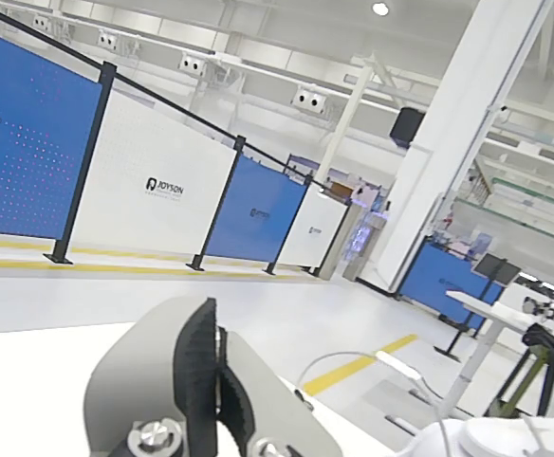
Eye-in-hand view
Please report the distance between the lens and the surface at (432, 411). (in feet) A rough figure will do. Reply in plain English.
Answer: The depth is 10 ft.
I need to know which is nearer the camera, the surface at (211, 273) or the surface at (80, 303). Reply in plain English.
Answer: The surface at (80, 303), it seems.
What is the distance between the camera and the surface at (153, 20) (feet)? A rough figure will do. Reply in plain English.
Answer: Its depth is about 26 ft.
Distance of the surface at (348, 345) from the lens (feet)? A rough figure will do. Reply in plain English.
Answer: That's 12 ft.
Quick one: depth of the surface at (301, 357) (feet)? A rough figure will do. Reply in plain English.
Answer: Looks like 9 ft.
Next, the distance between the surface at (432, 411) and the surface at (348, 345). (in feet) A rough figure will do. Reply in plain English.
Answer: approx 3 ft
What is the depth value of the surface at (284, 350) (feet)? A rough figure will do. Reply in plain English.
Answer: Depth: 9 ft.
